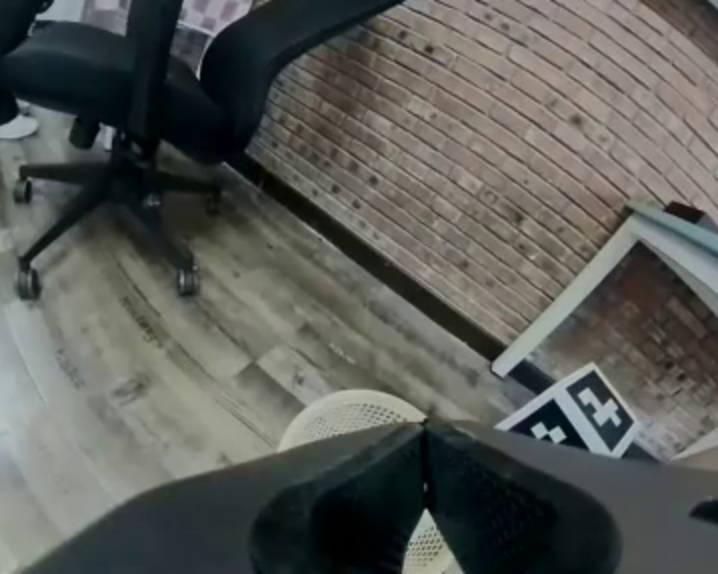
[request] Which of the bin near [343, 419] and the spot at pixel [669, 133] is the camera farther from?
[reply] the spot at pixel [669, 133]
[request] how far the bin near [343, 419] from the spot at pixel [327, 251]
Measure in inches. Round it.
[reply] approx. 31 inches
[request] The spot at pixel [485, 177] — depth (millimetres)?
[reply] approx. 851 millimetres
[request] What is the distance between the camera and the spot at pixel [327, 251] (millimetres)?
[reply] approx. 1161 millimetres
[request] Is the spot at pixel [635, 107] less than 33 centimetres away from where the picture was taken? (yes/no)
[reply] no
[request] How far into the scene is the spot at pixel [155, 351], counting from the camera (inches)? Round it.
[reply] approx. 24 inches
